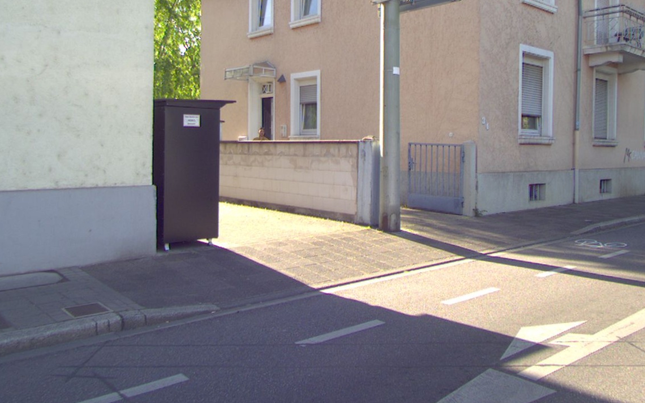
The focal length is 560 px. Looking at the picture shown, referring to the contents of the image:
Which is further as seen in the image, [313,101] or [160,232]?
[313,101]

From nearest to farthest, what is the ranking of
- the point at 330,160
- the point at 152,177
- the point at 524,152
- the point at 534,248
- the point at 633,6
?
the point at 152,177, the point at 534,248, the point at 330,160, the point at 524,152, the point at 633,6

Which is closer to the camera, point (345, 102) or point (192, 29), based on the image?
point (345, 102)

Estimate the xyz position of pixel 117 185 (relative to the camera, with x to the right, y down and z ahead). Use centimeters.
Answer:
(-252, -18, 678)

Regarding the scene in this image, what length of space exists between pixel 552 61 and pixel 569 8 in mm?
1597

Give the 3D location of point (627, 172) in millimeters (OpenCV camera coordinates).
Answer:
(9347, -905, 17804)

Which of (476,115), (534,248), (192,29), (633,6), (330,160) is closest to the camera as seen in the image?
(534,248)

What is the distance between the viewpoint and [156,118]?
292 inches

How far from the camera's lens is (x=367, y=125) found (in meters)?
14.6

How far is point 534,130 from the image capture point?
1431 centimetres

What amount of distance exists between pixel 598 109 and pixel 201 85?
1318 centimetres

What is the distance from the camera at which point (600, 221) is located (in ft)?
38.7

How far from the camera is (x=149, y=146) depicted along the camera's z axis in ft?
23.1

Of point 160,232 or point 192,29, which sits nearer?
point 160,232

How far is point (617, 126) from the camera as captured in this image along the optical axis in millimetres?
17342

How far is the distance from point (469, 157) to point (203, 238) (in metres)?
6.43

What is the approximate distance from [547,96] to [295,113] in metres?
6.91

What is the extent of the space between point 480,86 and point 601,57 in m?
5.74

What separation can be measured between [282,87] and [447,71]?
596 cm

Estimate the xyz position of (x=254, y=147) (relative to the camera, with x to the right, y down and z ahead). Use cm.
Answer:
(-155, -116, 1248)

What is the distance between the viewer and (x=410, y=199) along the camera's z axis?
1320cm

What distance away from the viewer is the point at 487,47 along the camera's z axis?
12.2m

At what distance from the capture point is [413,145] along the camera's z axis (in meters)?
13.5
